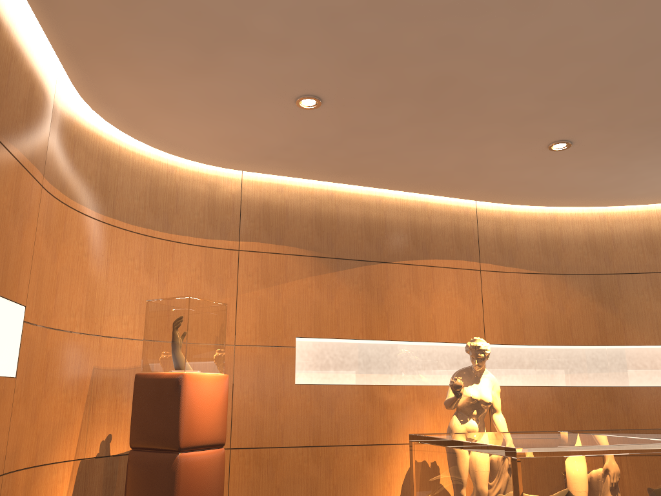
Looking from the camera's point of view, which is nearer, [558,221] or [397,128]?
[397,128]

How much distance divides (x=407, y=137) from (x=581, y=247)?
9.11ft

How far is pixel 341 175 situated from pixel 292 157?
60 centimetres

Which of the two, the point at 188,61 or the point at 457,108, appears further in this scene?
the point at 457,108

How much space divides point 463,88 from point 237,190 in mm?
2302

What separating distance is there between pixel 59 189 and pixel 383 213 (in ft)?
9.74

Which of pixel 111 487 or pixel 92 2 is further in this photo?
pixel 111 487

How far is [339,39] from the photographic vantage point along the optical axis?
325 cm

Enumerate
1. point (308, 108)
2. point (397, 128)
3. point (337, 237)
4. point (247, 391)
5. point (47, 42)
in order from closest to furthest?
point (47, 42), point (308, 108), point (397, 128), point (247, 391), point (337, 237)

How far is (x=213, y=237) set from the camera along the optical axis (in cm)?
501

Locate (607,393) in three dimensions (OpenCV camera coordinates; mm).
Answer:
(2768, 1457, 5729)

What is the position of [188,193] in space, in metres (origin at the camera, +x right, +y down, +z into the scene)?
(-1.23, -0.47, 4.97)

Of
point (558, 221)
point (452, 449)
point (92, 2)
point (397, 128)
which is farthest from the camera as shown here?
point (558, 221)

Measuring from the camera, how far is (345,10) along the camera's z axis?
3002 millimetres

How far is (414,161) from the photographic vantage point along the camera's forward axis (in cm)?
494

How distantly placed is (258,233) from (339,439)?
194 centimetres

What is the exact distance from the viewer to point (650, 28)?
314cm

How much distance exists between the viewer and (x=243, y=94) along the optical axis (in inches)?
151

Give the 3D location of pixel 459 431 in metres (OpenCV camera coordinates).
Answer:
(1.06, 1.51, 4.71)

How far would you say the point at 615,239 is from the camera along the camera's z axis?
20.0 feet

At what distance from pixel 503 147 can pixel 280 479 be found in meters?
3.28

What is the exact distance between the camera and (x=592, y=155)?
4.82 metres

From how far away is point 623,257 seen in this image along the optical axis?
6.04m
